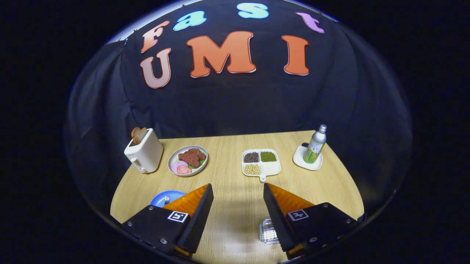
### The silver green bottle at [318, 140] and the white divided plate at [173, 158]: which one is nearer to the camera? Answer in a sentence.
In this photo, of the silver green bottle at [318, 140] and the white divided plate at [173, 158], the one closer to the camera is the silver green bottle.

